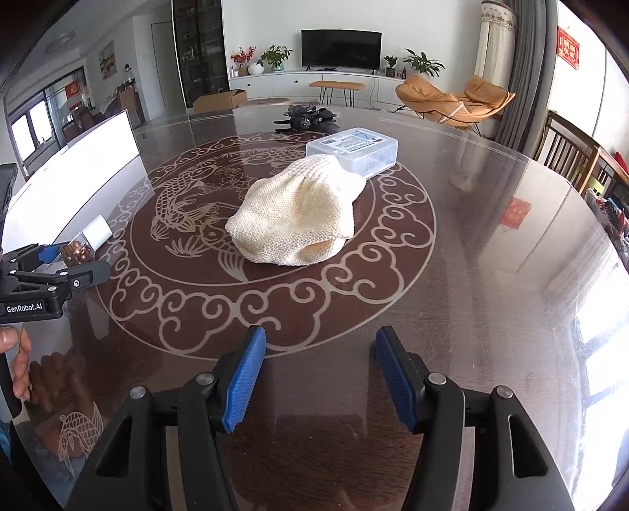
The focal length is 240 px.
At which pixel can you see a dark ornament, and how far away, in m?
(309, 118), 0.305 m

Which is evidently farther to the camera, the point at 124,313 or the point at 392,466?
the point at 124,313

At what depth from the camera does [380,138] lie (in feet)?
0.73

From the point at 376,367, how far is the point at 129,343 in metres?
0.16

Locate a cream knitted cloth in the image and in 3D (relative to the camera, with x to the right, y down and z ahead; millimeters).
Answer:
[299,212], at (-11, -34, 141)

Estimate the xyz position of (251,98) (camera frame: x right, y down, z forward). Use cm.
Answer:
(-83.3, -212.9, 237.2)

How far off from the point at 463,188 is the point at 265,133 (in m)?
0.29

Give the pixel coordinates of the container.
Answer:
(80,249)

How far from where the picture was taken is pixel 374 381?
0.365 ft

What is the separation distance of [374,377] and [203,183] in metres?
0.25

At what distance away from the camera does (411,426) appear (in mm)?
61

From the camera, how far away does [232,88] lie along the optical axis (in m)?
2.29

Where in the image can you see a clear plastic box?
(354, 151)

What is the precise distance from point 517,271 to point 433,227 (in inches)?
3.43

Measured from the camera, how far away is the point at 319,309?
5.44 inches

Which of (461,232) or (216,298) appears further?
(461,232)

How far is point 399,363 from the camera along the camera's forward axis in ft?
0.28

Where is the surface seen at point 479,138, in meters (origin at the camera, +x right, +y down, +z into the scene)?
(0.338, -0.275, 0.371)

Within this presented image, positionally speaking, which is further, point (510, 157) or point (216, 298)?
point (510, 157)

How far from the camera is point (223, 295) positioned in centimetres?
14.4

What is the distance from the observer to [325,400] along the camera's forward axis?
10.6 cm
